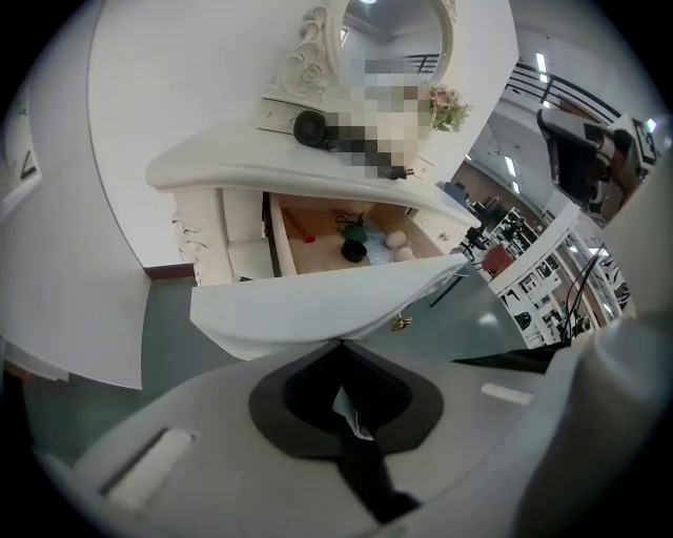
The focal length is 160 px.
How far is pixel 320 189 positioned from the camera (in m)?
0.18

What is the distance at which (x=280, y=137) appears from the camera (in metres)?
0.28

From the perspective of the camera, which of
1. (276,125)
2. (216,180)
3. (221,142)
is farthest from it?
(276,125)

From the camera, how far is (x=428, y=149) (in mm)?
532

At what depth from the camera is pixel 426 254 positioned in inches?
12.65

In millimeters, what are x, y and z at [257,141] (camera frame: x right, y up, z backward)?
(-142, 219, -216)

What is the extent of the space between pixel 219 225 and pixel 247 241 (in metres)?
0.06

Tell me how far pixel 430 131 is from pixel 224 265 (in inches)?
32.73

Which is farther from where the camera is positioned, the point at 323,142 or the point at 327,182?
the point at 323,142

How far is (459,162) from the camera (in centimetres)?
82.2

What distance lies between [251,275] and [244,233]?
92 millimetres

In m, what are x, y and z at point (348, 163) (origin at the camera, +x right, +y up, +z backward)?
(0.019, 0.195, -0.267)

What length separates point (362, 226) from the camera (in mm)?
377

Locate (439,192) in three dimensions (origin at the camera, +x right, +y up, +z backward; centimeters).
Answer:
(40.3, 29.8, -54.1)

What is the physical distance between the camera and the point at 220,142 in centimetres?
17.8

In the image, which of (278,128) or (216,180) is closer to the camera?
(216,180)

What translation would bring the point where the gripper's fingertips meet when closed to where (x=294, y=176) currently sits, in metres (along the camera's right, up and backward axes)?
(-0.057, 0.157, -0.053)

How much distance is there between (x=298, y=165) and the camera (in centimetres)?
17.7

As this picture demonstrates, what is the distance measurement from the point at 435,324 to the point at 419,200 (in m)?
1.25

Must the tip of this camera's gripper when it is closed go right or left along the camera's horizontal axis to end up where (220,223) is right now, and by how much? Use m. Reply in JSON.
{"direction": "left", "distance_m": 0.181}

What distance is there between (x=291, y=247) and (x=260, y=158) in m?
0.15

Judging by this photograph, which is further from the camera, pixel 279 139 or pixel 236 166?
pixel 279 139

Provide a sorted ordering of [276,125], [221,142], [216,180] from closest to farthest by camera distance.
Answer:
1. [216,180]
2. [221,142]
3. [276,125]

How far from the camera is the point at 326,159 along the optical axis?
0.792 ft

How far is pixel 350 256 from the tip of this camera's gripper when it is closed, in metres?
0.20

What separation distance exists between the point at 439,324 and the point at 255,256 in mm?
1453
